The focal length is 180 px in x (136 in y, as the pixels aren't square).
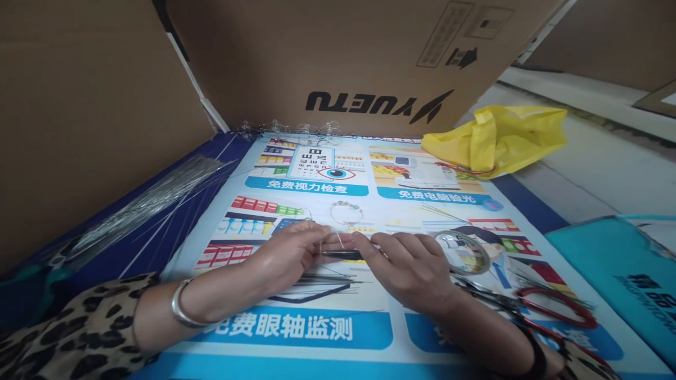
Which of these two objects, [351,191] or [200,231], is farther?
[351,191]

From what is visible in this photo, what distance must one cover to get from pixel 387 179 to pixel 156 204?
0.44 m

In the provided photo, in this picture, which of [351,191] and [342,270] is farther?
[351,191]

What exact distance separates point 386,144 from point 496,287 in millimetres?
455

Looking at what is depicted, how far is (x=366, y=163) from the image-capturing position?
45.4cm

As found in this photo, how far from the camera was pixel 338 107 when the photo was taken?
463mm

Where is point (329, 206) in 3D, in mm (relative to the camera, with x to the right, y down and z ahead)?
(-16, 41, 329)

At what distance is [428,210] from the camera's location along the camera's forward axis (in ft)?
1.19

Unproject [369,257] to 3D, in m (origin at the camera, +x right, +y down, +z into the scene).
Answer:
(0.033, 0.097, 0.198)

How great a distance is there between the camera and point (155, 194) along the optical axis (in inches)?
11.41

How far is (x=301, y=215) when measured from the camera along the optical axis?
31.0 cm

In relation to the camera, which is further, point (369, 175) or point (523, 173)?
point (523, 173)

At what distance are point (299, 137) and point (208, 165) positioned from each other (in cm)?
23.7

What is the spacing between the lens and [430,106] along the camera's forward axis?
486mm

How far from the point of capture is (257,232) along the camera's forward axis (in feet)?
0.90

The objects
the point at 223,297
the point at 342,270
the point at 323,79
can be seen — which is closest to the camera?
the point at 223,297

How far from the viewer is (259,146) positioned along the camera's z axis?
17.59 inches

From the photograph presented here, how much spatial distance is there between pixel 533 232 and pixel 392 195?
0.26 metres

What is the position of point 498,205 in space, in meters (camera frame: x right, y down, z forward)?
(0.328, 0.042, 0.400)

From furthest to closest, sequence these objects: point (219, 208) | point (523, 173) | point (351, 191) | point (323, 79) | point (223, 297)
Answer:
point (523, 173), point (323, 79), point (351, 191), point (219, 208), point (223, 297)

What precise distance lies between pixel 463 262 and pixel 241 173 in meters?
0.44

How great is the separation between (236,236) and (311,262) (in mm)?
131

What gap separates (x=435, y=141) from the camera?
0.51 m
